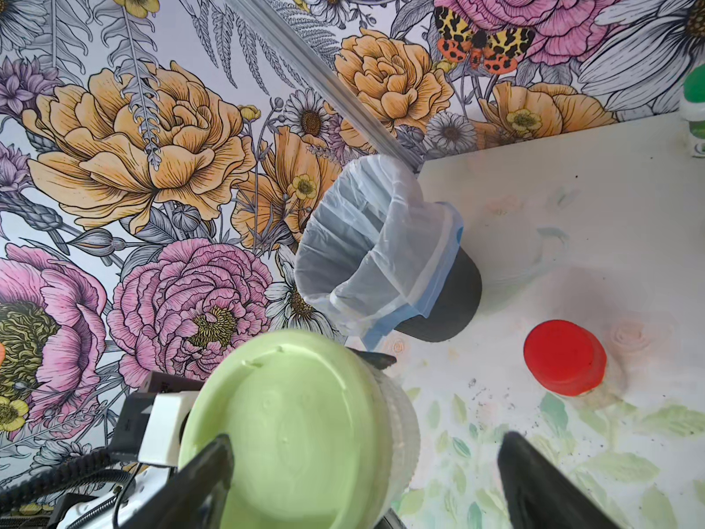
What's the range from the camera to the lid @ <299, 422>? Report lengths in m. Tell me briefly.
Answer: Seen from the camera, the lid @ <299, 422> lies at a depth of 0.110 metres.
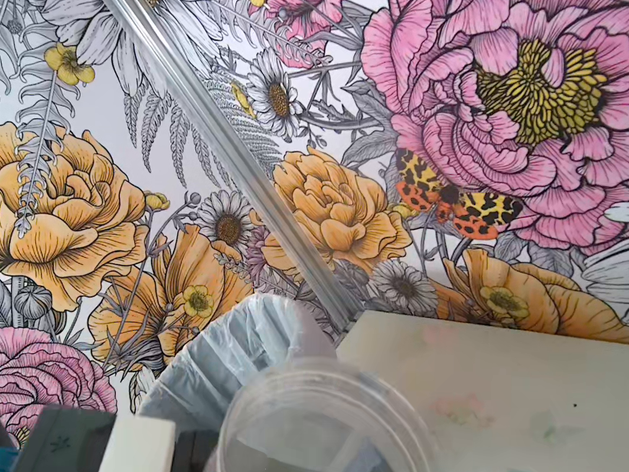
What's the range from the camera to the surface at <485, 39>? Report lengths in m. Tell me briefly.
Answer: Seen from the camera, the surface at <485, 39> lies at a depth of 0.404 metres.
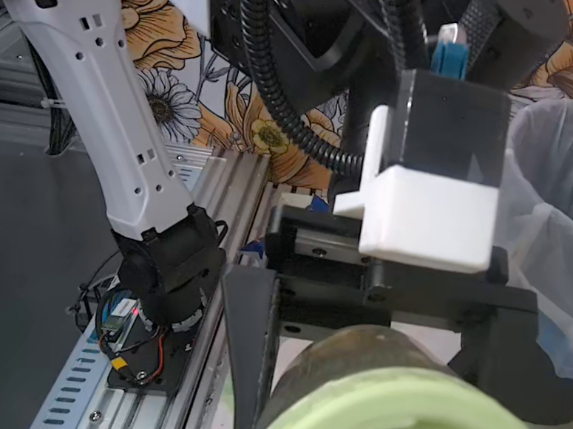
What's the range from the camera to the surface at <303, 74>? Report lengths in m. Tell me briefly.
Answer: Seen from the camera, the surface at <303, 74> lies at a depth of 0.225 metres.
